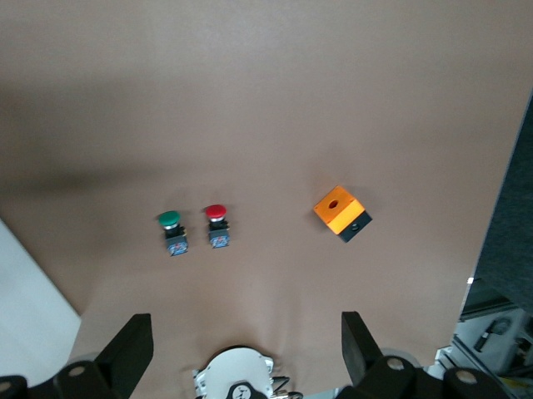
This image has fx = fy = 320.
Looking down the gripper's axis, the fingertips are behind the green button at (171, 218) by 416 mm.
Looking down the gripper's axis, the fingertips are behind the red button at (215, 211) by 432 mm.
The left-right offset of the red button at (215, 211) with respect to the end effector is 82 mm left.
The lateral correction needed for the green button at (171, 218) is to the left.
